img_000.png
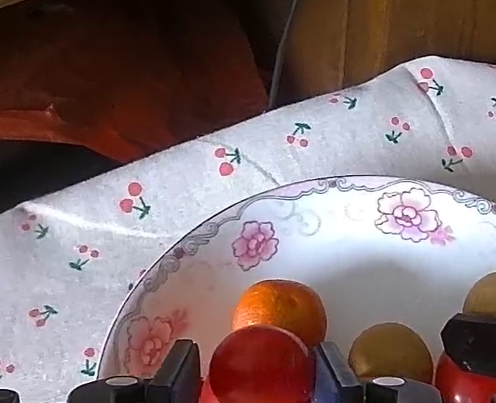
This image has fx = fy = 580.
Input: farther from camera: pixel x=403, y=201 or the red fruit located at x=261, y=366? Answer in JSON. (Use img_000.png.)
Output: {"estimate": "pixel x=403, y=201"}
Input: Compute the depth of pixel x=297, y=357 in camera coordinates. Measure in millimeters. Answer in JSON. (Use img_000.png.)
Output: {"estimate_mm": 138}
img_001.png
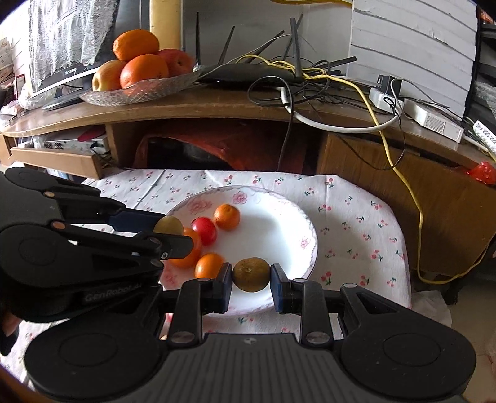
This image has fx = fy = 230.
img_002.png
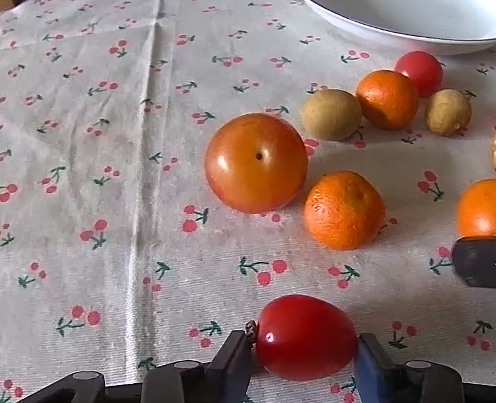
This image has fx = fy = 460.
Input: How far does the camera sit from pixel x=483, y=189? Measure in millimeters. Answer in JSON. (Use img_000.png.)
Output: {"estimate_mm": 258}
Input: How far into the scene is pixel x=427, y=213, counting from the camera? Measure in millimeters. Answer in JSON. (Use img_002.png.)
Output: {"estimate_mm": 199}
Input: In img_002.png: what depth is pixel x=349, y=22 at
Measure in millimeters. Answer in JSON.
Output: {"estimate_mm": 247}
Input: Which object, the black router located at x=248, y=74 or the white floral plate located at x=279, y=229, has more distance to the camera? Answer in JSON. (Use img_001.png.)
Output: {"estimate": "black router"}
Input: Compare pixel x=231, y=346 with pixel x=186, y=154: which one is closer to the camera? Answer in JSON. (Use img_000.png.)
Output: {"estimate": "pixel x=231, y=346"}
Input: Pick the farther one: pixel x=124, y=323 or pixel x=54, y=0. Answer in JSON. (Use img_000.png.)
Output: {"estimate": "pixel x=54, y=0"}
